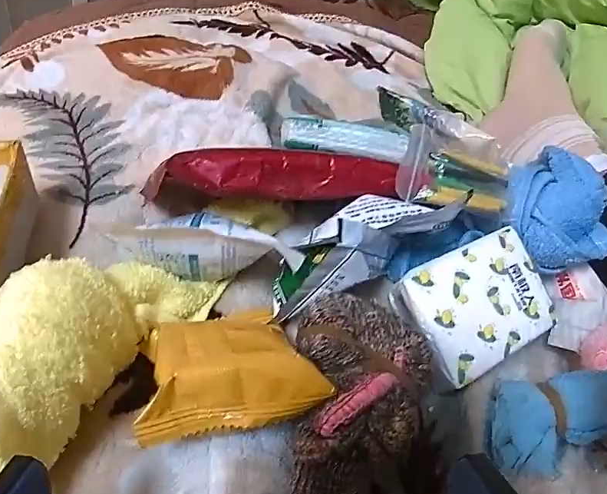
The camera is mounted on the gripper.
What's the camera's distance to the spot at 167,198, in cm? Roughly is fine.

~21 centimeters.

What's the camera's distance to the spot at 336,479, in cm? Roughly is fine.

~15 centimeters.

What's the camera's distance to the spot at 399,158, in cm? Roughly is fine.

~27 centimeters.

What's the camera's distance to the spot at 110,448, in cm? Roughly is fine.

~16 centimeters.

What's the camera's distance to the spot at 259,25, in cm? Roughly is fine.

~48 centimeters.

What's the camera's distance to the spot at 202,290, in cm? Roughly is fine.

~21 centimeters.

